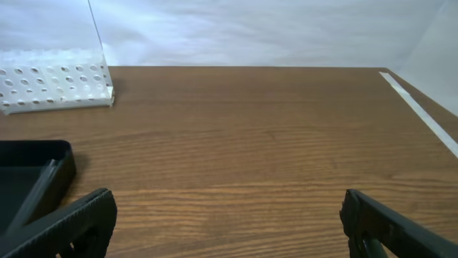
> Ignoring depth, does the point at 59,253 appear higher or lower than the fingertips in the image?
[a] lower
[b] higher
[a]
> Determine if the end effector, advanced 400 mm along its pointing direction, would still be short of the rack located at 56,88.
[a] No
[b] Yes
[a]
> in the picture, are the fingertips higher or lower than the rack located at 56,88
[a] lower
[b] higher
[a]
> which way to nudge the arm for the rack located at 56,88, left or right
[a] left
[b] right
[a]
